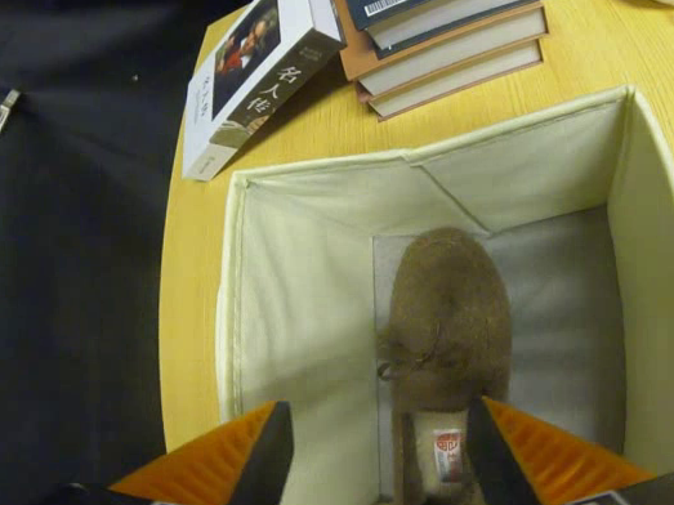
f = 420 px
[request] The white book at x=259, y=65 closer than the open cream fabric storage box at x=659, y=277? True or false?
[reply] False
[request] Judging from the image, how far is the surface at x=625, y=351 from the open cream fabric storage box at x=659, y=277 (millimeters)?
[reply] Around 133 mm
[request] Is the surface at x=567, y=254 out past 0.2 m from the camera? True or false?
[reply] True
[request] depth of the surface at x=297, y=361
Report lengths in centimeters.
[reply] Around 24.6 cm
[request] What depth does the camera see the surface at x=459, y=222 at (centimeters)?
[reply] Around 28.3 cm
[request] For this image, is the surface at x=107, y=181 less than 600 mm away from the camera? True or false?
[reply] False
